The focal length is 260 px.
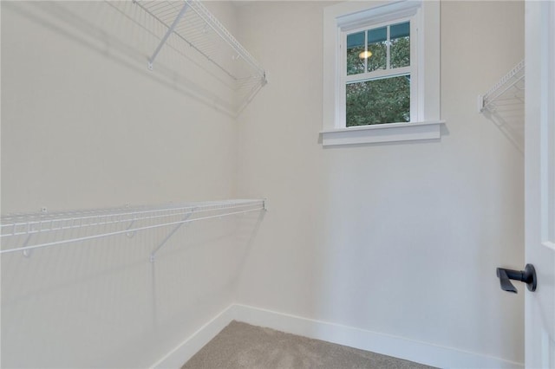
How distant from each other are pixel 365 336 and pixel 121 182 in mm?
1650

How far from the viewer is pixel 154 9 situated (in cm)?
131

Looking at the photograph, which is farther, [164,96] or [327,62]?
[327,62]

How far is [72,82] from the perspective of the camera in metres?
0.97

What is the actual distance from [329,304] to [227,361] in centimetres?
71

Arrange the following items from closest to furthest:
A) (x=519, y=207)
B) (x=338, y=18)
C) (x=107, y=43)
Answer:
(x=107, y=43)
(x=519, y=207)
(x=338, y=18)

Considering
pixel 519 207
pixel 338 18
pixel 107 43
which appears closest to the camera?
pixel 107 43

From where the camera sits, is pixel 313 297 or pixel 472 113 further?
pixel 313 297

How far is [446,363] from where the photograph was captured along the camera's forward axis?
4.82 feet

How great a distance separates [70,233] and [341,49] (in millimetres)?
1814

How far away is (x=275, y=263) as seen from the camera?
1.90 meters

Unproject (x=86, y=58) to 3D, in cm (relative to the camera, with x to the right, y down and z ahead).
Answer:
(-74, -49, 101)

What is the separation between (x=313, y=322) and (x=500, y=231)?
1.23 metres

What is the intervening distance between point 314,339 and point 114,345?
3.90 feet

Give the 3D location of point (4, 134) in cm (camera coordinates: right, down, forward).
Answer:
(-83, -15, 79)

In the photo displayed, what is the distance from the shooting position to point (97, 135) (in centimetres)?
105

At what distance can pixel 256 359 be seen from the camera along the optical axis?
1.54 meters

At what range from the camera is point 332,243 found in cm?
173

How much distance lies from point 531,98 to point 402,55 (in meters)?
1.20

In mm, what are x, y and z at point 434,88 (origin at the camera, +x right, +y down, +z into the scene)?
(899, -547, 1487)

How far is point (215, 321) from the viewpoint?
1771mm

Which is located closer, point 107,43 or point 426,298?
point 107,43

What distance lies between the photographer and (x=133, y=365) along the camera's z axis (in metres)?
1.20
